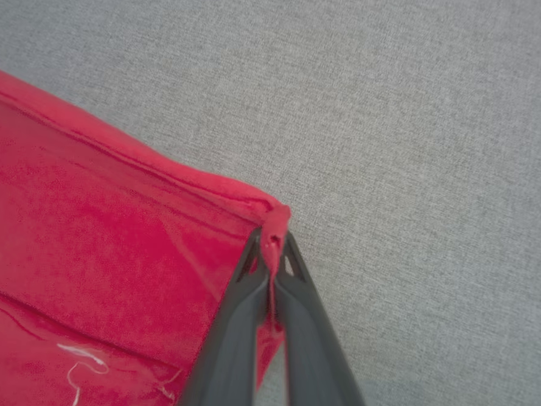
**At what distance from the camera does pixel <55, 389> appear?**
approximately 14.2 cm

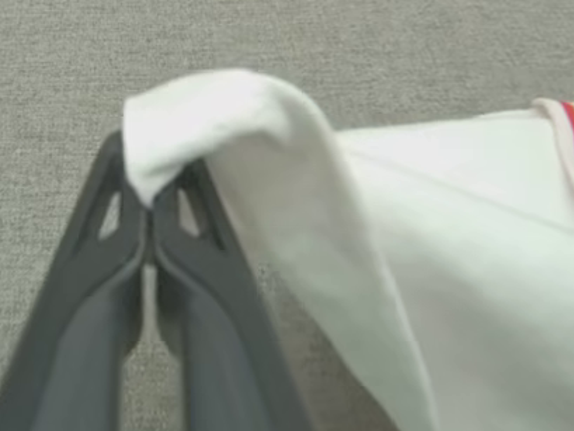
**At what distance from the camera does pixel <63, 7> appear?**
approximately 25.1 cm

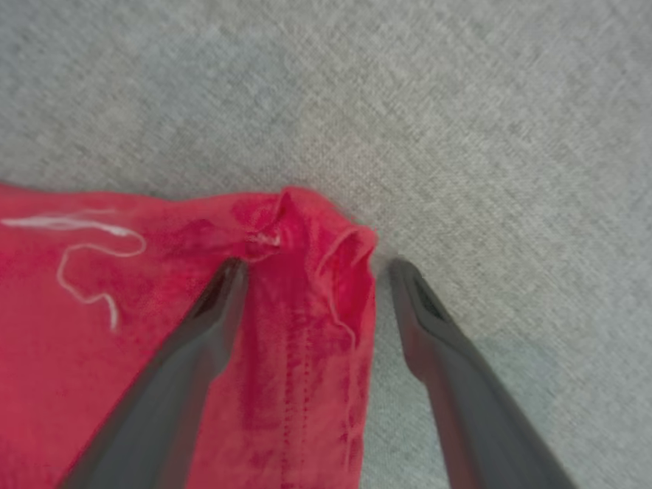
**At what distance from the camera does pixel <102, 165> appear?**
approximately 7.6 cm

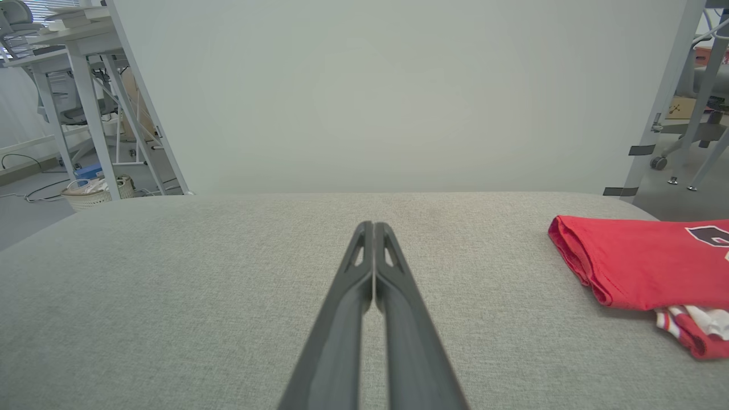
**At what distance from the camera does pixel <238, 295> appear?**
approximately 29.3 cm

